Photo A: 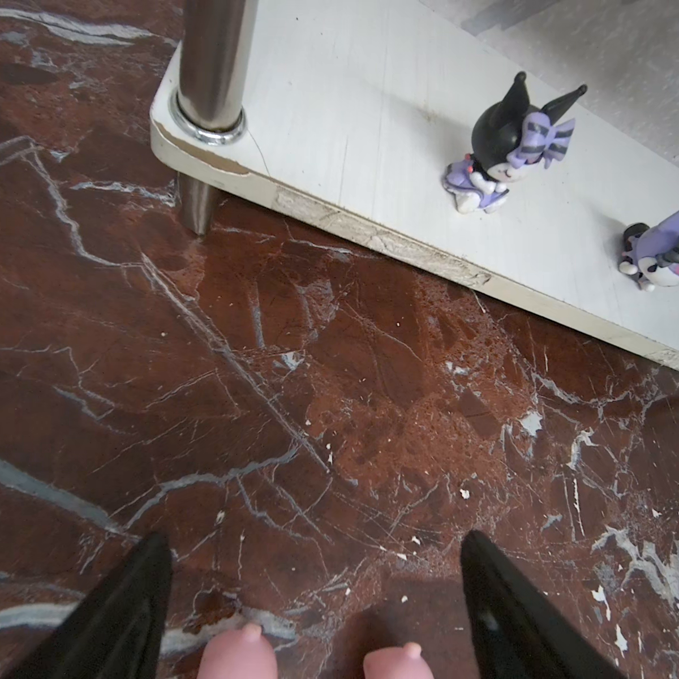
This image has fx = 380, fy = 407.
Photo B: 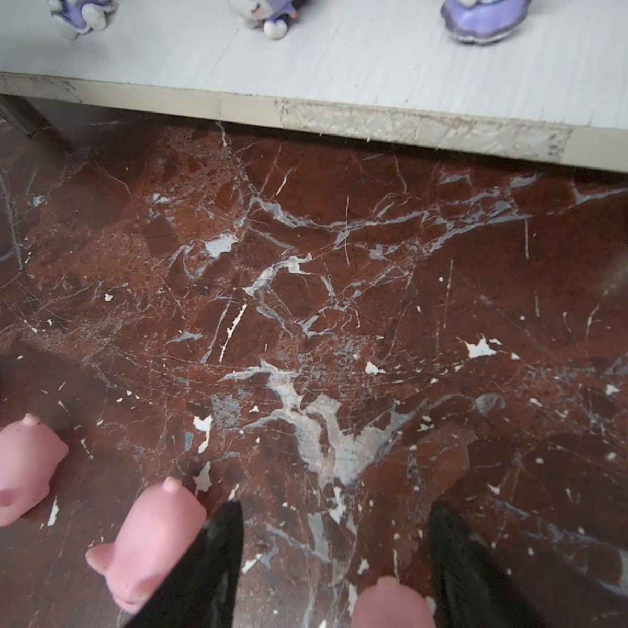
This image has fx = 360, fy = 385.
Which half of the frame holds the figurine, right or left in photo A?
Right.
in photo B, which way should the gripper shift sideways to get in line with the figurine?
Right.
